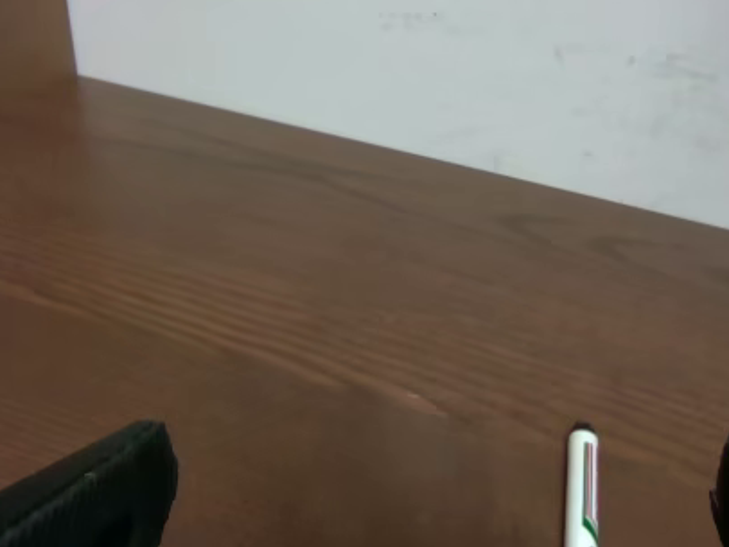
Q1. From the fingertips, how far forward (along the gripper axis) is the marker at pixel column 582, row 528? [cm] Roughly is fine.
A1. ~11 centimeters

Q2. I need to center on the marker at pixel column 582, row 528. Shift left or right?
A2. right

Q3. Which vertical adjustment, up or down in the camera picture, aims the jaws straight at the marker at pixel column 582, row 528?
A3. down

